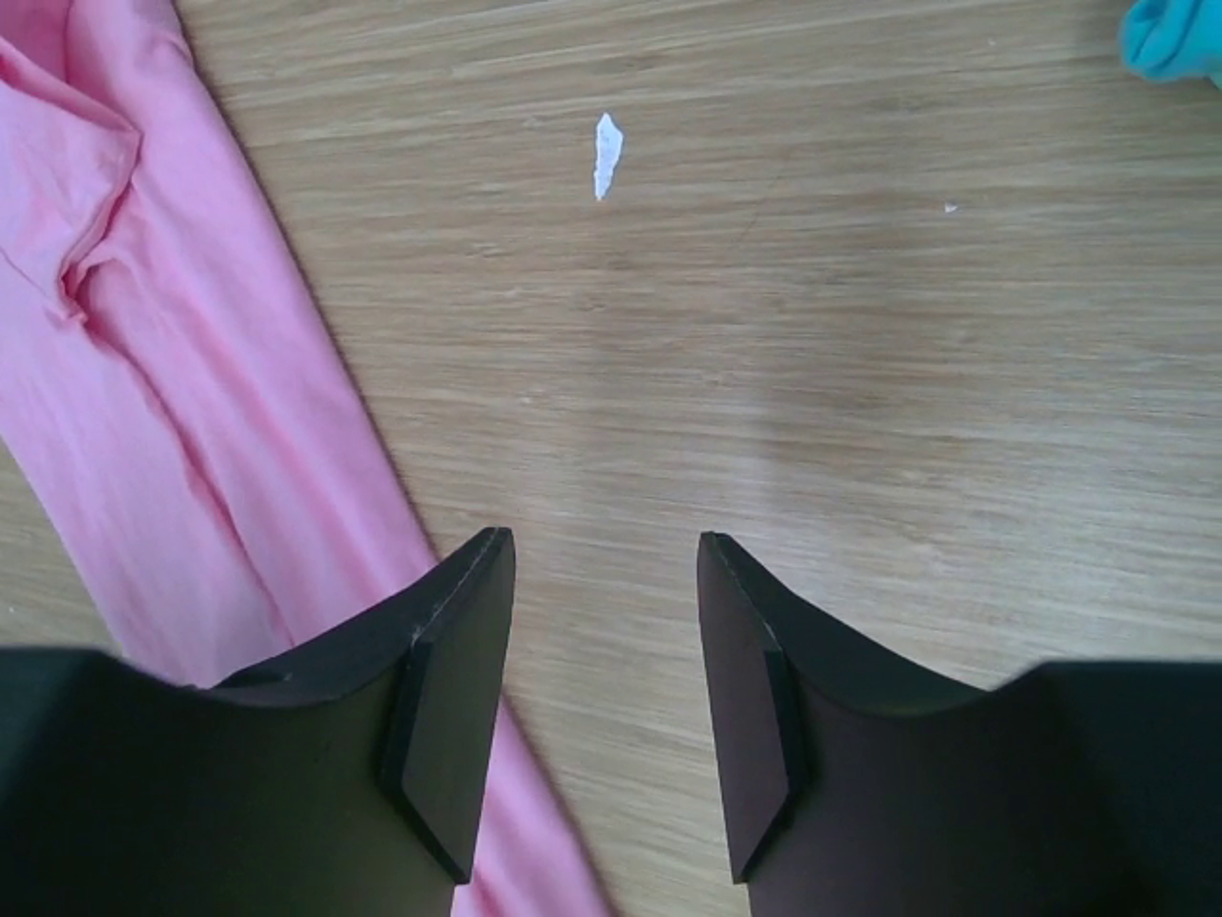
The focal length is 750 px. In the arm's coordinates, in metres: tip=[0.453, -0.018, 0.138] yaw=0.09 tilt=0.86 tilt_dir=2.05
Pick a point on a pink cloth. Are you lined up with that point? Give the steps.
Pink cloth: pixel (193, 440)
Spot straight below the gripper: (746, 480)
Gap right in the picture ≈ -0.281 m
Gap up in the picture ≈ 0.003 m
Picture right, in the arm's axes = (cos(yaw), sin(yaw)) = (cos(0.09), sin(0.09)) = (0.996, 0.090)
Picture up, in the arm's axes = (-sin(yaw), cos(yaw)) = (-0.090, 0.996)
Move = gap right · picture right + gap up · picture up = -0.281 · (0.996, 0.090) + 0.003 · (-0.090, 0.996) = (-0.280, -0.022) m
New position = tip + move = (0.453, -0.018) + (-0.280, -0.022) = (0.173, -0.040) m
Distance to move = √((-0.280)² + (-0.022)²) = 0.281 m
Lined up (within 0.02 m)? 0.281 ≥ 0.02, so no
